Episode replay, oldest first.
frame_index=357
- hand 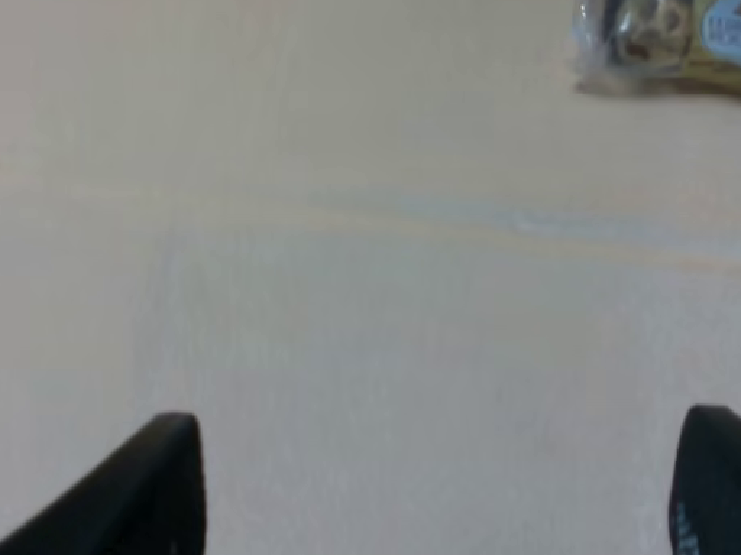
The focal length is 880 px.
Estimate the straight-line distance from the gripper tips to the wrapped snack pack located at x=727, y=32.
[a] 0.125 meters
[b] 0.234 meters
[b]

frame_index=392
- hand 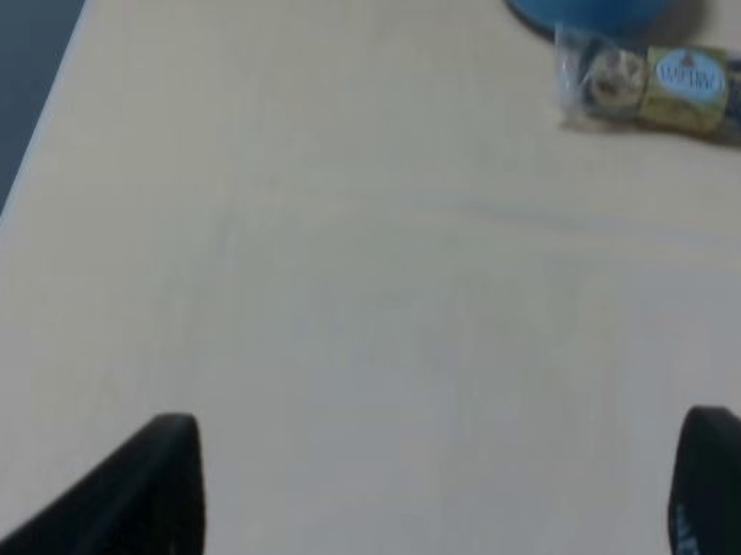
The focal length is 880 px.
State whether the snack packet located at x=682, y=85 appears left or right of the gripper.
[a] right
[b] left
[a]

